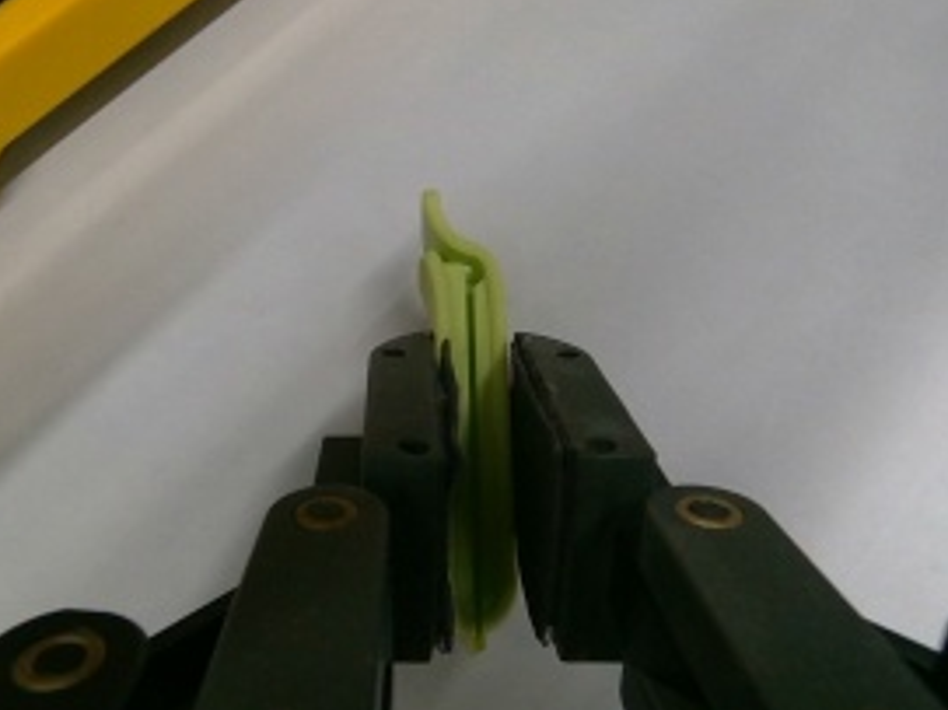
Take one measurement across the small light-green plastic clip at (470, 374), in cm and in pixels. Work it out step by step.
Real span ≈ 4.9 cm
Endpoints: (458, 233), (493, 623)
Apparent span = √((493 − 458)² + (623 − 233)²) = 392 px
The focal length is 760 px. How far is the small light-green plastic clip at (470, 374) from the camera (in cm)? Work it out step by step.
Distance from the camera = focal length × real span ÷ apparent span = 760 × 4.9 ÷ 392 = 9.5 cm
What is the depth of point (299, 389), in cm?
13.0
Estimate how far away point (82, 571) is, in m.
0.120
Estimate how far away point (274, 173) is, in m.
0.148
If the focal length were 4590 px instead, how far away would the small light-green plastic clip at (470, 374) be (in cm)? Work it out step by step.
Distance from the camera = focal length × real span ÷ apparent span = 4590 × 4.9 ÷ 392 = 57.4 cm
